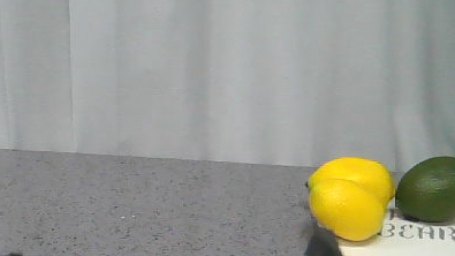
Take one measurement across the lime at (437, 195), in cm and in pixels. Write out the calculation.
Physical size ~ 7.0 cm
Edges: (437, 157), (437, 224)
Size in the image = 224 - 157 = 67 px
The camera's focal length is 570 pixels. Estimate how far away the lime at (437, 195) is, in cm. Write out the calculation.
Distance from the camera = focal length * physical size / size in the image = 570 * 7.0 / 67 = 59.6 cm
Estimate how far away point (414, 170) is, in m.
0.603
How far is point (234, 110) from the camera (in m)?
0.733
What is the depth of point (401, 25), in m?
0.671
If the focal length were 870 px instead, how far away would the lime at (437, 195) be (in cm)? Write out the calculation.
Distance from the camera = focal length * physical size / size in the image = 870 * 7.0 / 67 = 90.9 cm
